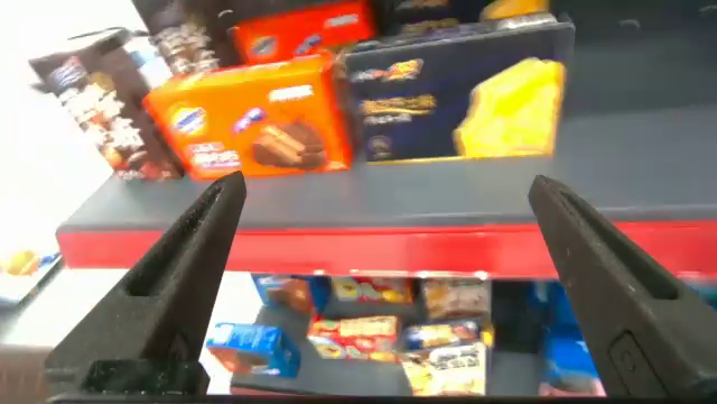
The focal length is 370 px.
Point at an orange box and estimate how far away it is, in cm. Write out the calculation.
Position in the image: (252, 119)
Opposite edges: (238, 68), (255, 175)
Span in pixels = √((255 - 238)² + (175 - 68)²) = 108 px
Real span ≈ 10.0 cm
Depth = focal length · real span / span in pixels = 370 · 10.0 / 108 = 34.3 cm
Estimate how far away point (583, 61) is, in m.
0.408
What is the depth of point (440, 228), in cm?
27.0
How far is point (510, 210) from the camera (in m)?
0.262
